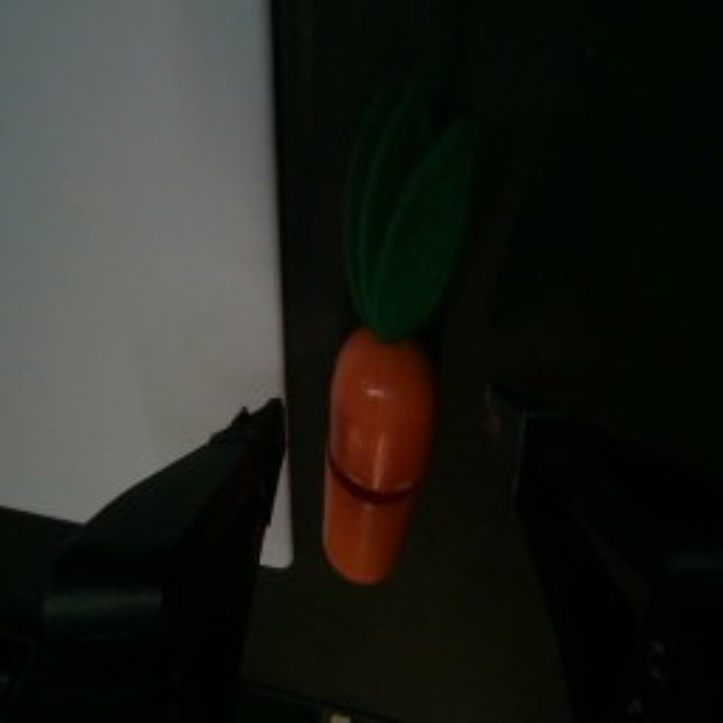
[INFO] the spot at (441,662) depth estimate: 0.240 m
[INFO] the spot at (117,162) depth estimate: 0.146 m
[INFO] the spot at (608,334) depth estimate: 0.144 m
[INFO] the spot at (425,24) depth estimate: 0.118 m
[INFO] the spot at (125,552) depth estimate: 0.073 m
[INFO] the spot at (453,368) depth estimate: 0.163 m
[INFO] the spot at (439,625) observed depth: 0.227 m
